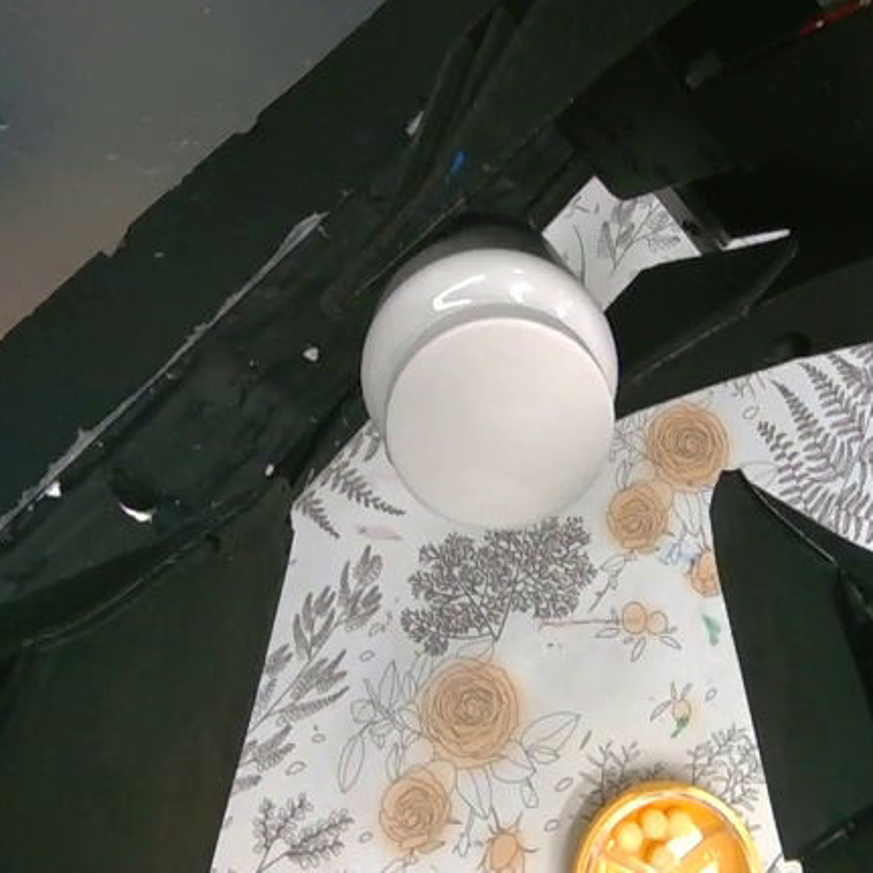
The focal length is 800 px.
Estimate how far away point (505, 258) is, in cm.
14.7
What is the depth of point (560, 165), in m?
0.386
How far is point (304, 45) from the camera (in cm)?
37.5
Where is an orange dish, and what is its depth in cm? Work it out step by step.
Location: (667, 827)
Endpoints: (590, 827), (744, 827)
Size in the image = 744 - 590 = 154 px
True size: about 6.1 cm
Depth = focal length * true size / size in the image = 800 * 6.1 / 154 = 31.7 cm
